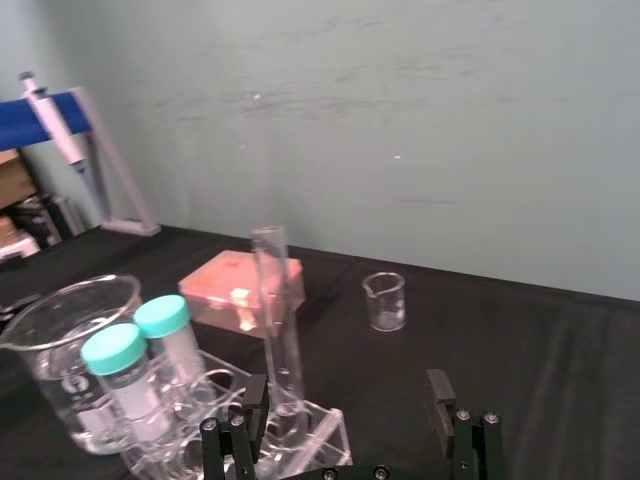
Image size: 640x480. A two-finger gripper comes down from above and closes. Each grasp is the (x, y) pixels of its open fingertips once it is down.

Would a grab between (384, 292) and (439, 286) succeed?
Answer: No

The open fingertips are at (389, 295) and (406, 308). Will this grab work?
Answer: No

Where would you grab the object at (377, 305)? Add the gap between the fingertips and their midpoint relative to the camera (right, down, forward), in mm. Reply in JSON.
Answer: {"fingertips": [[357, 308], [415, 303]], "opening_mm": 60, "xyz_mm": [64, 62, 409]}

